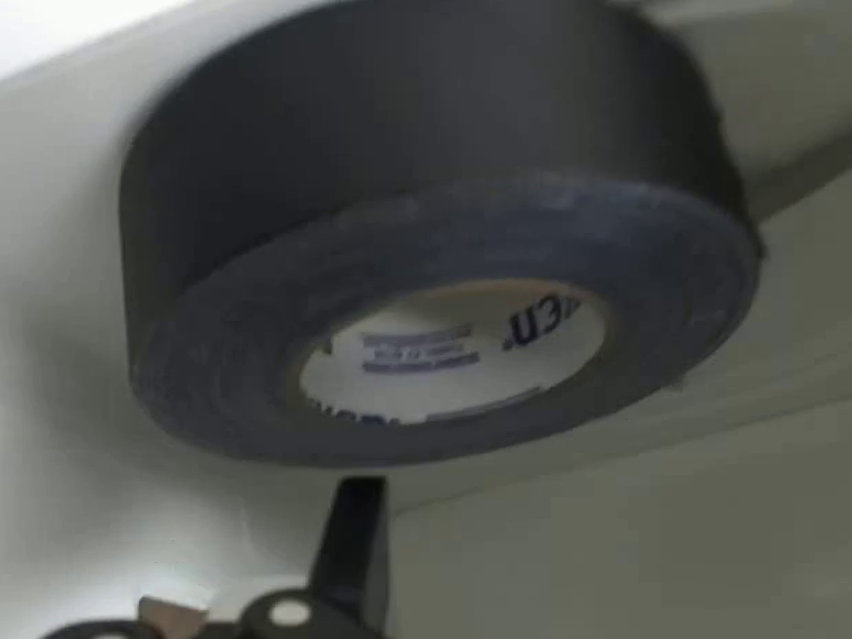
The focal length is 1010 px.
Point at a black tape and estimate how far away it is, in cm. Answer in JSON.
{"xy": [442, 226], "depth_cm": 19.6}
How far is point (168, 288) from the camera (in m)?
0.21
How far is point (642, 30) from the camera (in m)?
0.22
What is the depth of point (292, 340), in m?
0.23
